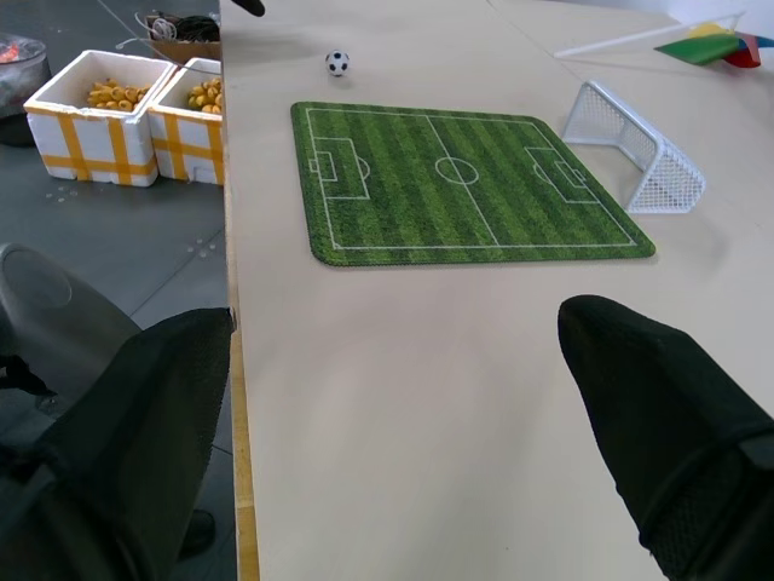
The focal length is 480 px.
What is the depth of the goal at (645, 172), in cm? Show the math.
True size ≈ 12.7 cm
Edge pixels: (571, 109), (690, 211)
Size in the image = √((690 - 571)² + (211 - 109)²) = 157 px
Depth = focal length × true size / size in the image = 480 × 12.7 / 157 = 38.8 cm
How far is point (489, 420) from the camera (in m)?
0.207
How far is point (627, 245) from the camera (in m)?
0.318
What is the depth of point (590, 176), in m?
0.380
